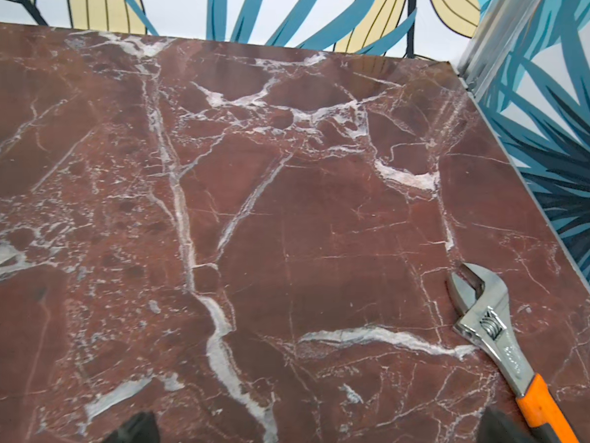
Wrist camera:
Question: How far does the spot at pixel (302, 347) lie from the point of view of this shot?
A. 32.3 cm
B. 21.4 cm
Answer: B. 21.4 cm

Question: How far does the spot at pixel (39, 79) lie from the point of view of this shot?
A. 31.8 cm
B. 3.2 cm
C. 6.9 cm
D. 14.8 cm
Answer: A. 31.8 cm

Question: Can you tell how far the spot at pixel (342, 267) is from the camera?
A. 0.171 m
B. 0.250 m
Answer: B. 0.250 m

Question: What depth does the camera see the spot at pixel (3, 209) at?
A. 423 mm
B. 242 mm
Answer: B. 242 mm

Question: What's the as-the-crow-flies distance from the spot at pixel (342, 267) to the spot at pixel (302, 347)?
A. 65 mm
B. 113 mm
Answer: A. 65 mm

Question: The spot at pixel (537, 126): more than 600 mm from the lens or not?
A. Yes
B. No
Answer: B. No

